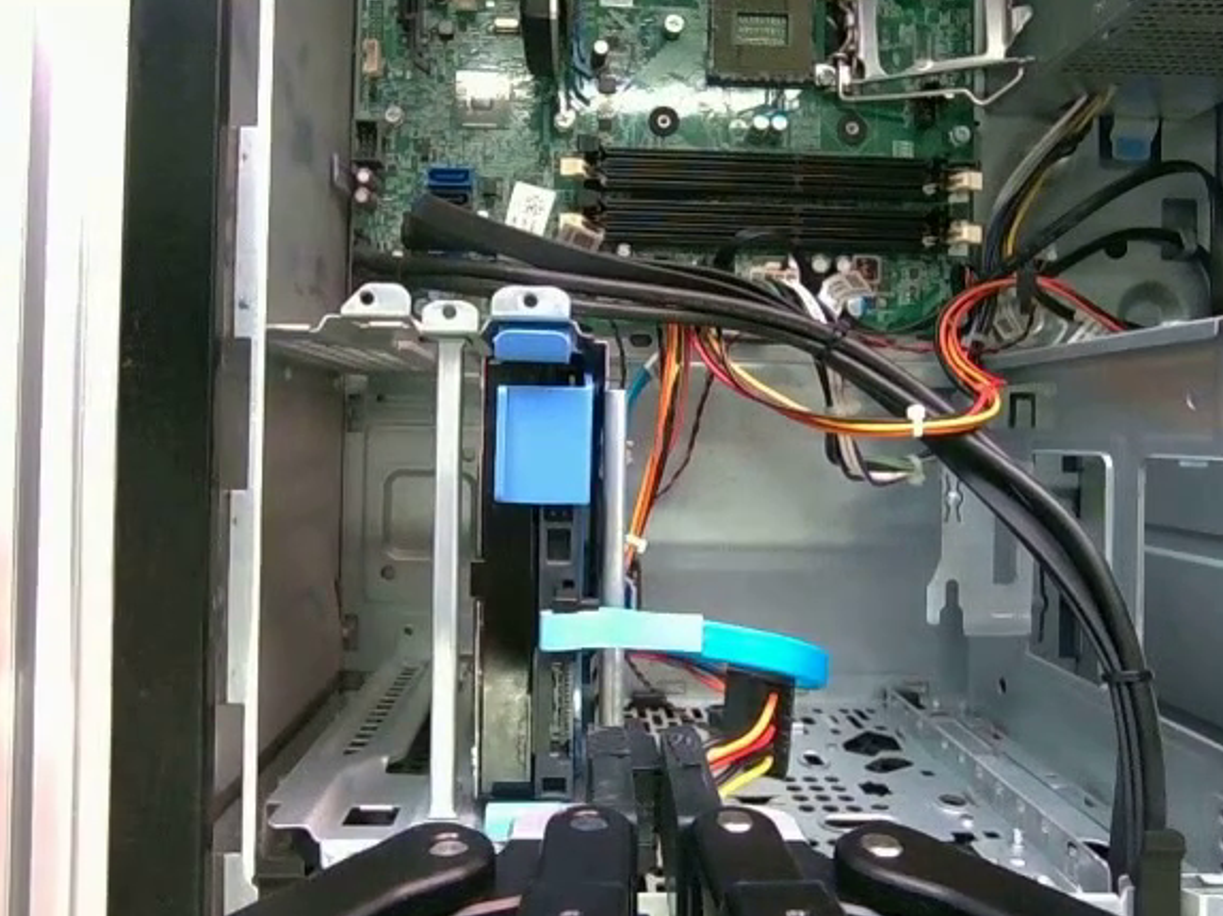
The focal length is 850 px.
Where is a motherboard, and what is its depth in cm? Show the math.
Pixel: (606, 75)
Edge pixels: (356, 101), (973, 119)
Apparent size = √((973 - 356)² + (119 - 101)²) = 617 px
Real size ≈ 24.4 cm
Distance from the camera = focal length · real size / apparent size = 850 · 24.4 / 617 = 33.6 cm
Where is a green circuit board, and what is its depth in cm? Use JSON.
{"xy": [450, 94], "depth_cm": 32.7}
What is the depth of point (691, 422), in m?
0.347
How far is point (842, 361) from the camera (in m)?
0.269
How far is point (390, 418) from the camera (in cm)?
34.0
